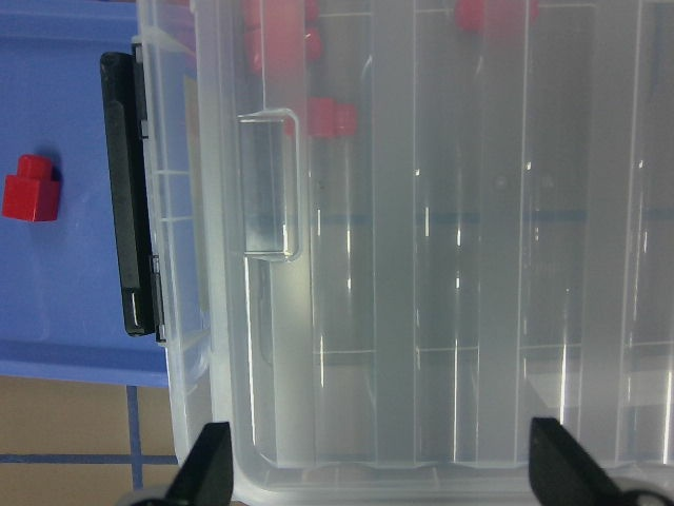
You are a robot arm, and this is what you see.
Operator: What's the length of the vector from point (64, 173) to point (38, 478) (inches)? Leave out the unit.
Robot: 12.2
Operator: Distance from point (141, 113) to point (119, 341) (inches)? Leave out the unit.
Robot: 10.4
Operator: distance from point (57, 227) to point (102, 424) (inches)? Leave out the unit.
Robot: 7.8
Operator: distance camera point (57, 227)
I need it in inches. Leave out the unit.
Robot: 17.9
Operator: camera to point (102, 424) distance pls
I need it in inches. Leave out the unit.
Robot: 19.0
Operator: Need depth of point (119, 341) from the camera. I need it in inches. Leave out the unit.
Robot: 18.3
